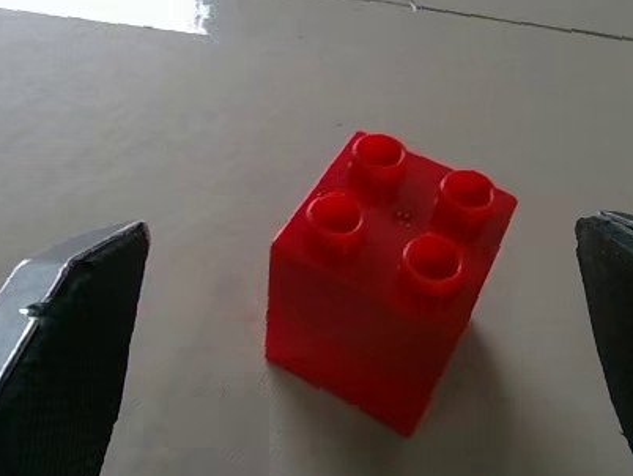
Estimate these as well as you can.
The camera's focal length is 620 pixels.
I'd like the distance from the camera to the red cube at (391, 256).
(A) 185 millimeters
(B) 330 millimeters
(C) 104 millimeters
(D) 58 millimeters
C
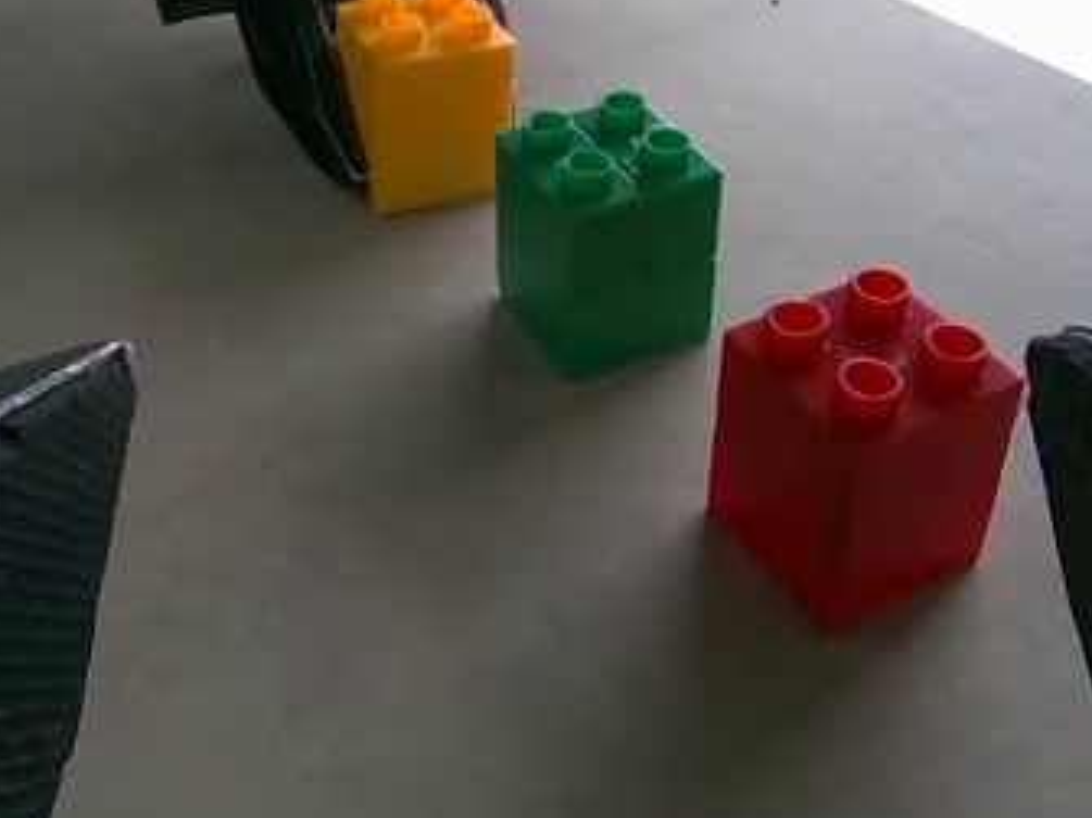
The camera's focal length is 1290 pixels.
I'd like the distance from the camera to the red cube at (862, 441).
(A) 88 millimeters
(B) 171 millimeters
B
